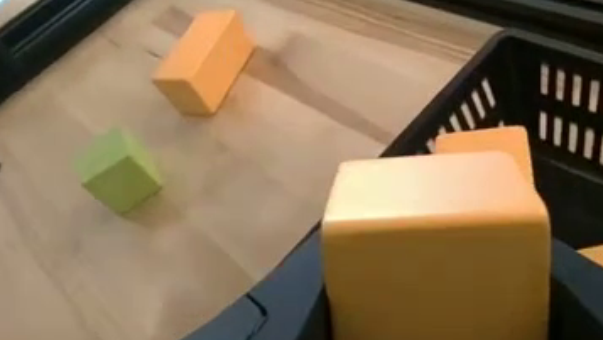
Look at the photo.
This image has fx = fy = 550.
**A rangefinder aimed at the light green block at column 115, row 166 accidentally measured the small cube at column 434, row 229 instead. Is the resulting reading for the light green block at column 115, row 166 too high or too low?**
Too low.

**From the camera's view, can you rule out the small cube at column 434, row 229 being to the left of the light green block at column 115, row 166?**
Yes.

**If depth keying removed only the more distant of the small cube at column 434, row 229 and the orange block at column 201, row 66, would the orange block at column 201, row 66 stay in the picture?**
No.

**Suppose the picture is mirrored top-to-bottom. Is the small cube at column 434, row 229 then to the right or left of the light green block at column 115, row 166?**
Right.

